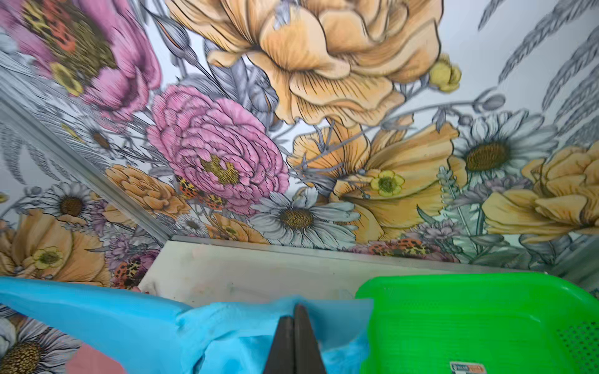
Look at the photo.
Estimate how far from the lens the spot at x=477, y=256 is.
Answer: 0.482 metres
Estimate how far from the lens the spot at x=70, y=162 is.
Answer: 0.621 metres
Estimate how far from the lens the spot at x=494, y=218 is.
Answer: 0.388 metres
